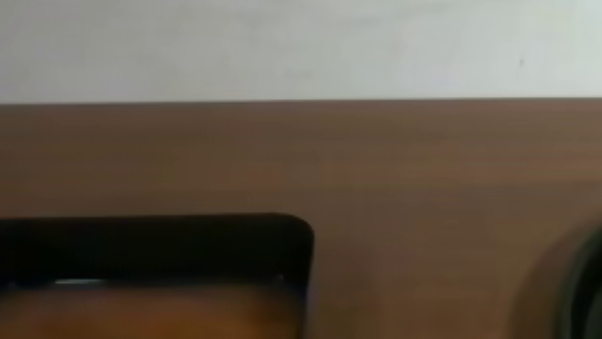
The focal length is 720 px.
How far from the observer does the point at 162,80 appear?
0.629 metres

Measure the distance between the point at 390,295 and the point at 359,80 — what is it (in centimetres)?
26.7

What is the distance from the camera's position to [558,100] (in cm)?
60.4

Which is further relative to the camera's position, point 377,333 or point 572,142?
point 572,142

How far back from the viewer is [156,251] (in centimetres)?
40.1

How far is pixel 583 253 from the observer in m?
0.368

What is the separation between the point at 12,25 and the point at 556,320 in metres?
0.480

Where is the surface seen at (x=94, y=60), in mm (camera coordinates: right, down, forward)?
(-159, -86, 625)

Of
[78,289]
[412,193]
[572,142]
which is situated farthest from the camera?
[572,142]

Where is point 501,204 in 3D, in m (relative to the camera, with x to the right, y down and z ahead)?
(0.132, 0.023, 0.460)

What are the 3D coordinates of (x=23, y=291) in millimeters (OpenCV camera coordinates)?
(-140, 64, 411)

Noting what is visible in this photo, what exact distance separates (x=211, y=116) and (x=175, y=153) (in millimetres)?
68

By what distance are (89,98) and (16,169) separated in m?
0.114

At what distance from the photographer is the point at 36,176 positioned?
1.765 ft

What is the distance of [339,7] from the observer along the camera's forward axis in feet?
1.925

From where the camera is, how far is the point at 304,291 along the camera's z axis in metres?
0.389

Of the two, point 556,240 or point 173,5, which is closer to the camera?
point 556,240

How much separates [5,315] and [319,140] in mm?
248

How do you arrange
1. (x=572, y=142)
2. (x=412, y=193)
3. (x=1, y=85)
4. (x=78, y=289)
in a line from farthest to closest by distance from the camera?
(x=1, y=85) → (x=572, y=142) → (x=412, y=193) → (x=78, y=289)

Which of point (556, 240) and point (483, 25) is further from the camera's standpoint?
point (483, 25)

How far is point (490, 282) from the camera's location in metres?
0.390

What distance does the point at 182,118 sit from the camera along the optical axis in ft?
1.996

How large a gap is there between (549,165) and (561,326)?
209mm
